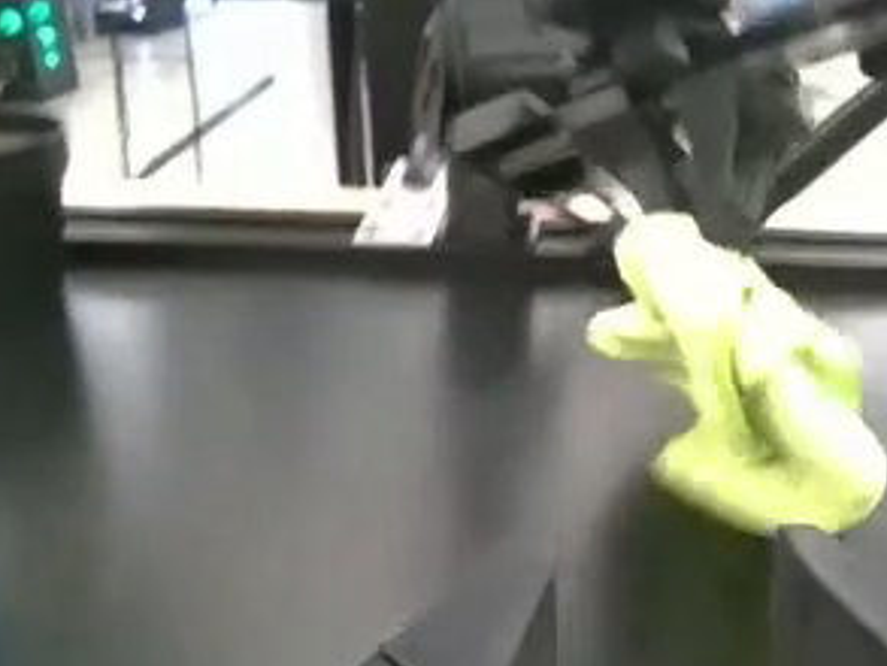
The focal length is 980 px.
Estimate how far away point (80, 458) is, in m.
0.422
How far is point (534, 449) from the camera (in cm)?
44.0
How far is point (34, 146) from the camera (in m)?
0.512
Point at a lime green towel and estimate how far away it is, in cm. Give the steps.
Location: (776, 461)
Endpoints: (625, 306), (872, 507)
Span in pixels = √((872 - 625)² + (507 - 306)²) = 318 px
Actual span ≈ 11.8 cm
Distance = focal length · actual span / span in pixels = 980 · 11.8 / 318 = 36.4 cm
